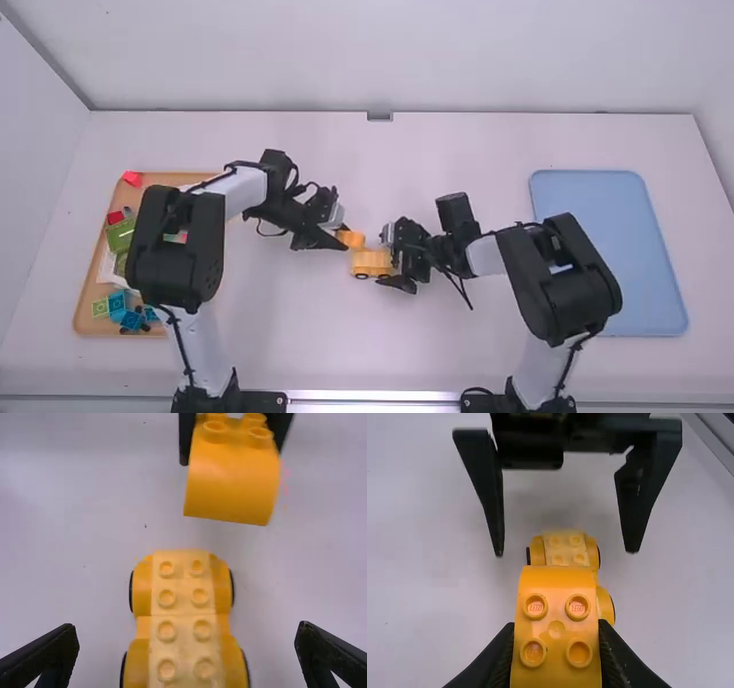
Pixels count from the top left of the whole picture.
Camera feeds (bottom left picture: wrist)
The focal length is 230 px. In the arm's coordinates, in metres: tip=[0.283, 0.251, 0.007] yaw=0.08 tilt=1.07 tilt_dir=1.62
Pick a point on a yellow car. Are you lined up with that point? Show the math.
Yellow car: at (183, 613)
Where the gripper would land, going straight down: (185, 639)
Gap right in the picture ≈ -0.001 m
Gap up in the picture ≈ 0.012 m
Picture right, in the arm's axes = (cos(yaw), sin(yaw)) = (cos(0.08), sin(0.08)) = (0.997, 0.080)
Picture up, in the arm's axes = (-sin(yaw), cos(yaw)) = (-0.080, 0.997)
Move = gap right * picture right + gap up * picture up = -0.001 * (0.997, 0.080) + 0.012 * (-0.080, 0.997) = (-0.002, 0.012) m
New position = tip + move = (0.283, 0.251) + (-0.002, 0.012) = (0.281, 0.263) m
Distance to move = sqrt((-0.002)^2 + 0.012^2) = 0.012 m
Lined up (within 0.02 m)? 0.012 < 0.02, so yes
